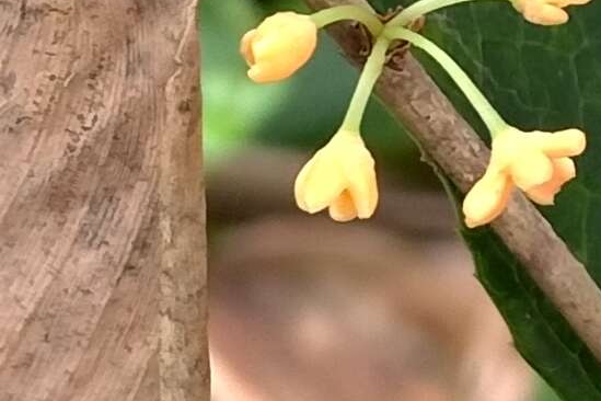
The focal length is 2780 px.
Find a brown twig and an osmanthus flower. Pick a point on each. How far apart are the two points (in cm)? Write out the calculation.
Brown twig: pixel (461, 164), depth: about 17.5 cm
Osmanthus flower: pixel (348, 150), depth: about 16.6 cm
Offset in the image plane: about 0.6 cm
Depth offset = 17.5 - 16.6 = 0.9 cm
Distance = sqrt(offset in the image plane^2 + depth offset^2) = sqrt(0.6^2 + 0.9^2) = 1.1 cm
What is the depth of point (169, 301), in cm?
17.3
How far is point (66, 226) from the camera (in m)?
0.171
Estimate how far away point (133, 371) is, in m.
0.173
